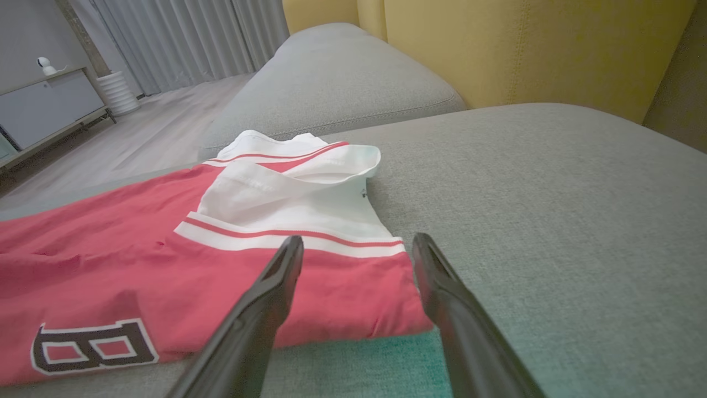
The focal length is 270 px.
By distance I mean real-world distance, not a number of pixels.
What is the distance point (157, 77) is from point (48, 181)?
87.43 inches

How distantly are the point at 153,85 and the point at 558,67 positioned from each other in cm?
414.0

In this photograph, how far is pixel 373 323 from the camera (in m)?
0.114

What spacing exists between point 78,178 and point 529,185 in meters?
2.113

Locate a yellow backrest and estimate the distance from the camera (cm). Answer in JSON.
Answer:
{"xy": [496, 49], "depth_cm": 44.2}

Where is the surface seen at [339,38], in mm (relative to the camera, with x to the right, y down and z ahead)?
(-66, -830, 1225)

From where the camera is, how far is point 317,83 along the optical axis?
1.976 ft

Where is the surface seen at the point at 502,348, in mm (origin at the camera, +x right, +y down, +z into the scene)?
(34, 29, 62)

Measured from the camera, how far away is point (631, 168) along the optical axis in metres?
0.202

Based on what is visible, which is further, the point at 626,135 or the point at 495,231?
the point at 626,135

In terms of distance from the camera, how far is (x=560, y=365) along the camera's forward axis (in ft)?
0.367

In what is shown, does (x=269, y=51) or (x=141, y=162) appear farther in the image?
(x=269, y=51)

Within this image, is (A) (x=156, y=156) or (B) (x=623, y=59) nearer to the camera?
(B) (x=623, y=59)

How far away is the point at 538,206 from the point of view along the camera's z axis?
182mm

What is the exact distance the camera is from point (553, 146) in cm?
24.0

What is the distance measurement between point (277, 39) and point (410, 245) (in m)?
3.639

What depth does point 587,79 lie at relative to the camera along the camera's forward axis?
16.44 inches

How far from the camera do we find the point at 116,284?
16.1 centimetres
